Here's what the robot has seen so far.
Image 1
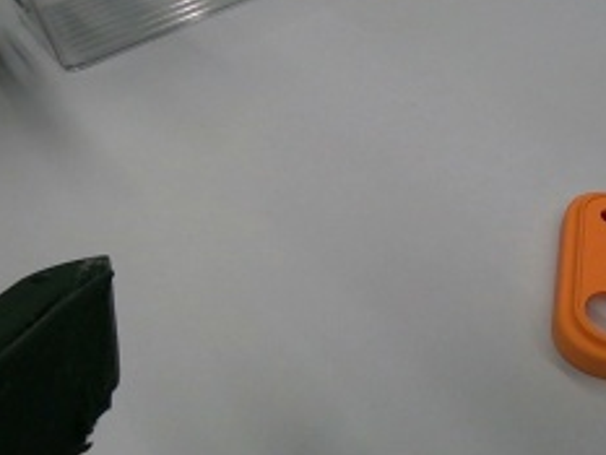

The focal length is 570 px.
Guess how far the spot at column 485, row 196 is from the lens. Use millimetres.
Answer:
231 mm.
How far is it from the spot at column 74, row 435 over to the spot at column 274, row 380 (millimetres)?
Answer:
122 mm.
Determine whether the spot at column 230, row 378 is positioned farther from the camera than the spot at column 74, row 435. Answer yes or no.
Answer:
Yes.
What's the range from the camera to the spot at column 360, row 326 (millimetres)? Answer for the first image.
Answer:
196 mm.
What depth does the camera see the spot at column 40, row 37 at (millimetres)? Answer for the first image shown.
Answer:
352 mm.
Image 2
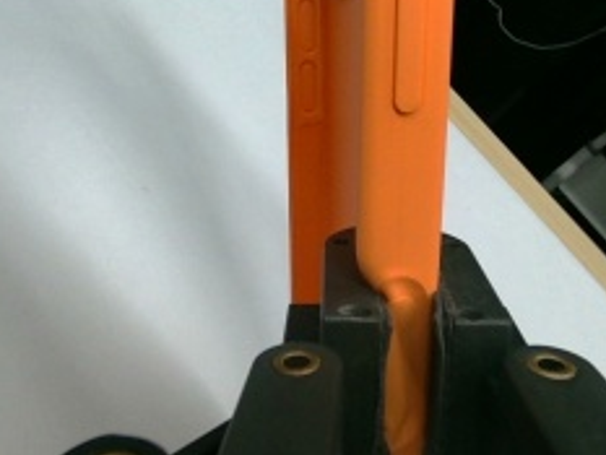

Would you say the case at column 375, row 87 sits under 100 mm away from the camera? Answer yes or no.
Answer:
Yes.
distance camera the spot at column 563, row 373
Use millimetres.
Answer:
66 mm.
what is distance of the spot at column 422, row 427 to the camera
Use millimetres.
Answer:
80 mm.
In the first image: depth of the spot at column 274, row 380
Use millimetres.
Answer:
186 mm.
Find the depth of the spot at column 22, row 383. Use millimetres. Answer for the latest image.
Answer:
151 mm.
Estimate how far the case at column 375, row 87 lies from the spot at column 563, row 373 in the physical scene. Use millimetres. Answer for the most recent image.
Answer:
42 mm.
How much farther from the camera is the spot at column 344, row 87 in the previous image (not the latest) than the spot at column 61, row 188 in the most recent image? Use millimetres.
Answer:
102 mm.
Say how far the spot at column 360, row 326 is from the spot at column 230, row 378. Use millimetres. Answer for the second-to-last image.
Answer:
47 mm.
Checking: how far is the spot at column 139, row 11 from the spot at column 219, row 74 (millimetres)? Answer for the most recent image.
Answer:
47 mm.
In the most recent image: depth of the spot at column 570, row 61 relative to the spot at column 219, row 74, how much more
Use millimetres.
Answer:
936 mm.
